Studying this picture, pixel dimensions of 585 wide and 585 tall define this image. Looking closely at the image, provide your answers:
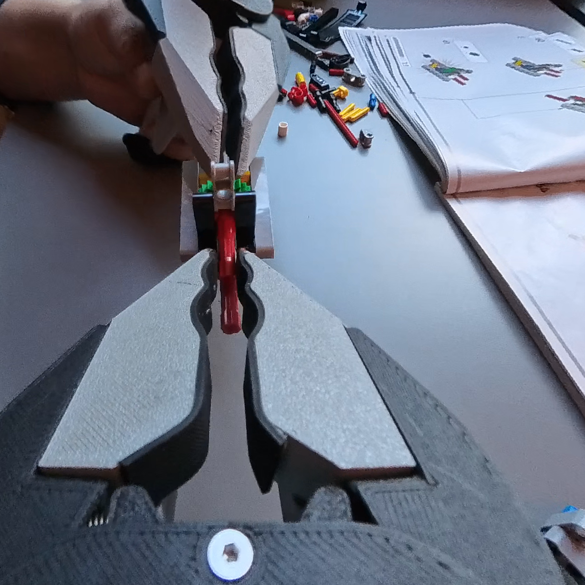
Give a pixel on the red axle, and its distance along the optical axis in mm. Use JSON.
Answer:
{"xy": [229, 279], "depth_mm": 139}

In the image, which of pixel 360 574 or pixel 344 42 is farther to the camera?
pixel 344 42

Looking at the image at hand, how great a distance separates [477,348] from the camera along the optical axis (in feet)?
0.723

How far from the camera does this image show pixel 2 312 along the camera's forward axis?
0.189 m

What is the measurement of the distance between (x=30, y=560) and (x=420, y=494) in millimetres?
57

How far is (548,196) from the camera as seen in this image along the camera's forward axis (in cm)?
29.3

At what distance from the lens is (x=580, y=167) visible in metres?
0.292

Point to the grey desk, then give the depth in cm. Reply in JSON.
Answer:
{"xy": [390, 279], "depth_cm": 24.0}

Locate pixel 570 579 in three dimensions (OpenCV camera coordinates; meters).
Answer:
(0.096, 0.103, 0.158)

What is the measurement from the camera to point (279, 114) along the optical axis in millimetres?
331

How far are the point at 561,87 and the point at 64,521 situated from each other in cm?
44.8

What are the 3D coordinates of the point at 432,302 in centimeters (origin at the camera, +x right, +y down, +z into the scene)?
(7.5, 0.5, 23.4)

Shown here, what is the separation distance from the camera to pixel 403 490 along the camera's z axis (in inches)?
2.58

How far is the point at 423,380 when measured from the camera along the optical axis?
0.672 feet

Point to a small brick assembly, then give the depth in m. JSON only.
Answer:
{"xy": [246, 219], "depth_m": 0.153}

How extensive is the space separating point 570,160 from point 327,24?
0.296 m

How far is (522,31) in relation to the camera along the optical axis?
456 millimetres

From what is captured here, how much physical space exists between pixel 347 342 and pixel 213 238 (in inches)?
3.29
